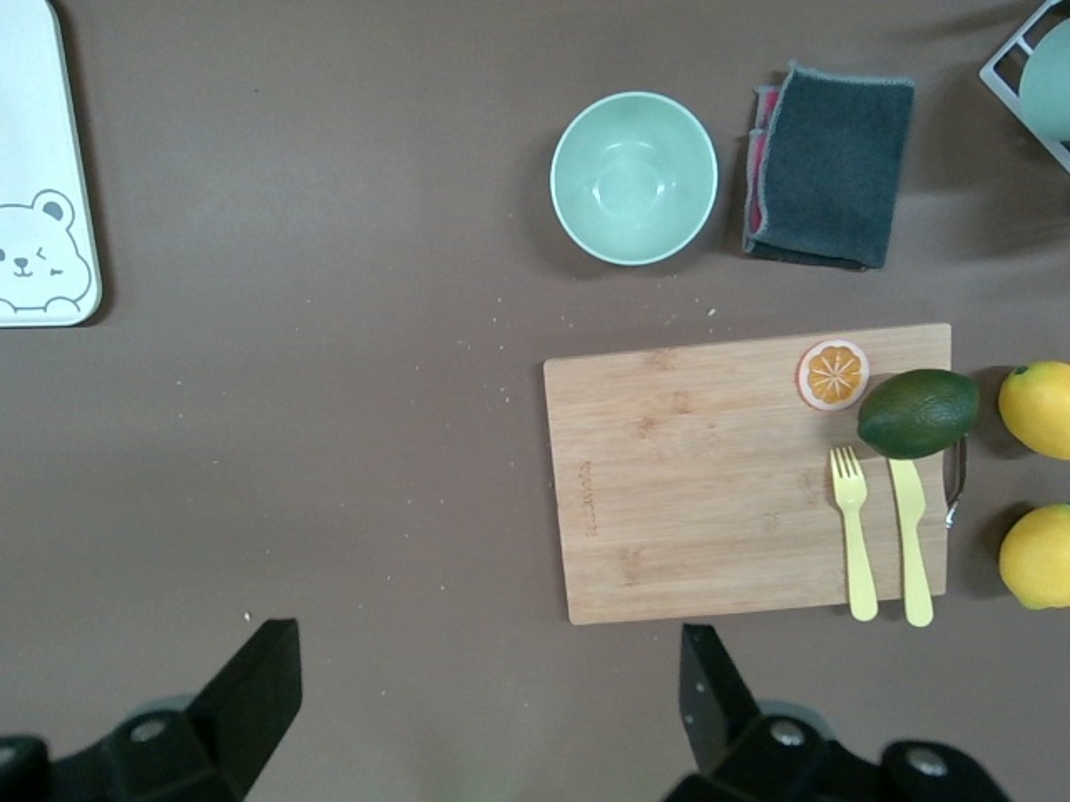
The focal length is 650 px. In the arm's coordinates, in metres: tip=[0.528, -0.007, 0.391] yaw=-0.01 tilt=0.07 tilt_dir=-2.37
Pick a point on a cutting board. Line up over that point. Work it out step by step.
Cutting board: at (692, 480)
Spot straight below the gripper: (545, 399)
Offset right in the picture ≈ 0.124 m
Offset up in the picture ≈ -0.070 m
Picture right, in the arm's axes = (cos(yaw), sin(yaw)) = (cos(-0.01), sin(-0.01)) = (1.000, -0.010)
Picture up, in the arm's axes = (-sin(yaw), cos(yaw)) = (0.010, 1.000)
Move = offset right × picture right + offset up × picture up = 0.124 × (1.000, -0.010) + (-0.070) × (0.010, 1.000) = (0.123, -0.071) m
New position = tip + move = (0.528, -0.007) + (0.123, -0.071) = (0.651, -0.078) m
Length of the move = √(0.123² + (-0.071)²) = 0.142 m
Lined up to begin with (within 0.02 m)? 0.142 ≥ 0.02, so no
